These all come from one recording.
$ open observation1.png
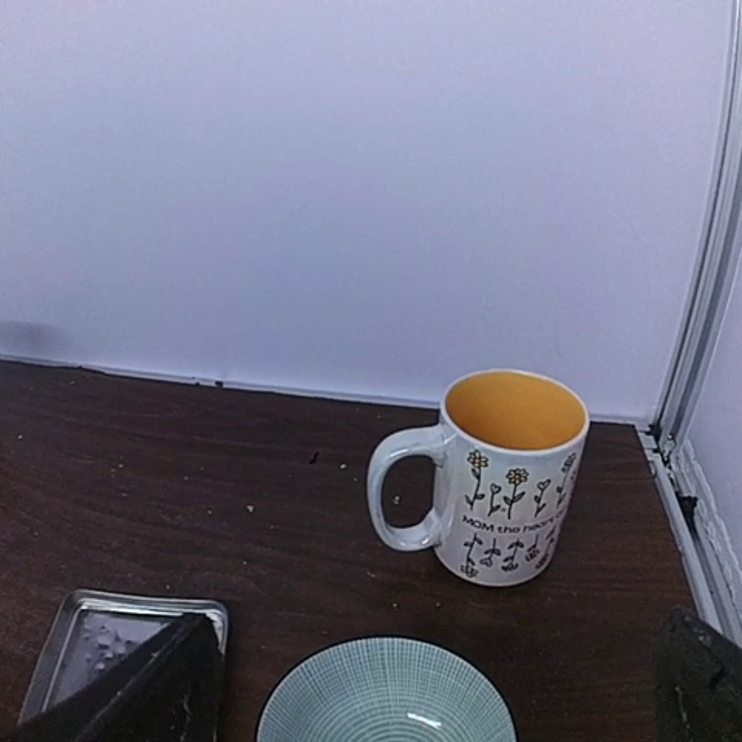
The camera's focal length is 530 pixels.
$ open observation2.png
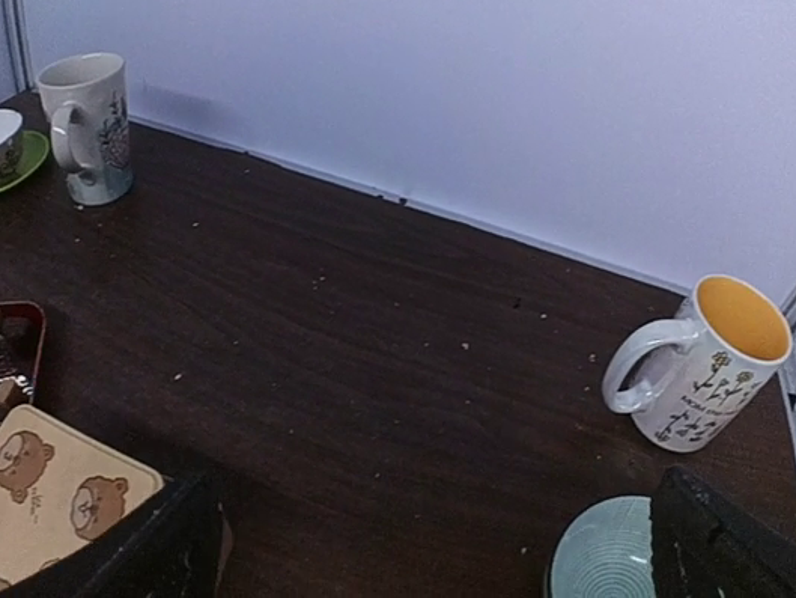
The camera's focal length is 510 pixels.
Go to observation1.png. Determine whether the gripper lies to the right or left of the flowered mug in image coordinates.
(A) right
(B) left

B

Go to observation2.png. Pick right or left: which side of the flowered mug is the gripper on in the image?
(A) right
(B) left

B

